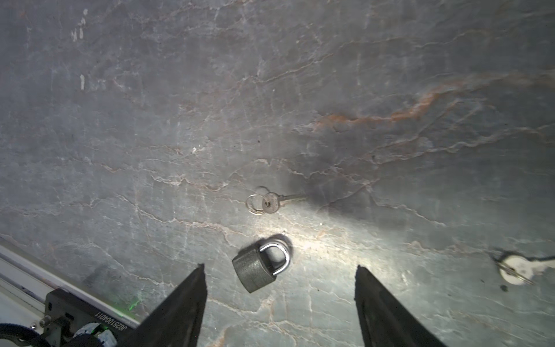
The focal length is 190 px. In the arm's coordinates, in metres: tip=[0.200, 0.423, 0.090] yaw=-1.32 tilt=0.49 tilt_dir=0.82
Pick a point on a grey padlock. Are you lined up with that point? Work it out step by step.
Grey padlock: pixel (255, 270)
Where the gripper would land: (303, 224)
Error right in the picture ≈ -0.039 m
Error up in the picture ≈ -0.036 m
Picture right, in the arm's axes = (cos(yaw), sin(yaw)) = (cos(-1.32), sin(-1.32)) = (0.248, -0.969)
Picture up, in the arm's axes = (-sin(yaw), cos(yaw)) = (0.969, 0.248)
Move = error right · picture right + error up · picture up = -0.039 · (0.248, -0.969) + (-0.036) · (0.969, 0.248) = (-0.045, 0.029) m
Target = tip + move = (0.200, 0.423) + (-0.045, 0.029) = (0.155, 0.452) m
Length of the move = √((-0.045)² + 0.029²) = 0.054 m
Lined up (within 0.02 m)? 0.054 ≥ 0.02, so no
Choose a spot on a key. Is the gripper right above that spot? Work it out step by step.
Key: pixel (274, 200)
Where the gripper would land: (303, 224)
Error right in the picture ≈ -0.024 m
Error up in the picture ≈ 0.019 m
Picture right, in the arm's axes = (cos(yaw), sin(yaw)) = (cos(-1.32), sin(-1.32)) = (0.248, -0.969)
Picture up, in the arm's axes = (-sin(yaw), cos(yaw)) = (0.969, 0.248)
Move = error right · picture right + error up · picture up = -0.024 · (0.248, -0.969) + 0.019 · (0.969, 0.248) = (0.012, 0.028) m
Target = tip + move = (0.200, 0.423) + (0.012, 0.028) = (0.212, 0.451) m
Length of the move = √(0.012² + 0.028²) = 0.030 m
Lined up (within 0.02 m)? 0.030 ≥ 0.02, so no
